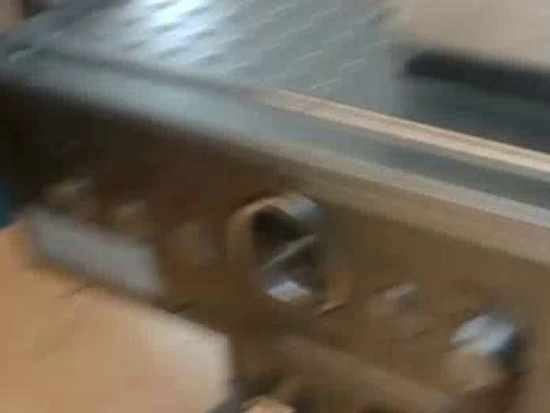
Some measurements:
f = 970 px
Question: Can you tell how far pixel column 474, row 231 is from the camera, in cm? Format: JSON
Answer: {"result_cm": 26.2}

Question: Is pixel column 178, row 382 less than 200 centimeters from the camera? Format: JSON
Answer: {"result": true}

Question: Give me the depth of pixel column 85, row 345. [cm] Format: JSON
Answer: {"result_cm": 73.9}

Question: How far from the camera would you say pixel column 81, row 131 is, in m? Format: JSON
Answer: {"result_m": 0.348}

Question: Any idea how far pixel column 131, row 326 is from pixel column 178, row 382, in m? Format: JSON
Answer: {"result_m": 0.080}

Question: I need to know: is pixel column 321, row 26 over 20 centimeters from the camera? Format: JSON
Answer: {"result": true}

